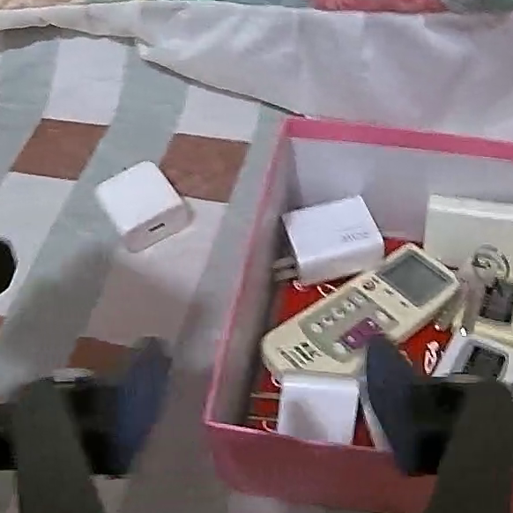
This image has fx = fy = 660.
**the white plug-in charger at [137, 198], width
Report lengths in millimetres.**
Roughly 53 millimetres.

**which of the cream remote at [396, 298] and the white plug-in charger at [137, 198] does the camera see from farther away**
Probably the white plug-in charger.

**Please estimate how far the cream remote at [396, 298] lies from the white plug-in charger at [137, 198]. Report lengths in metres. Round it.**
I'd say 0.20 metres.

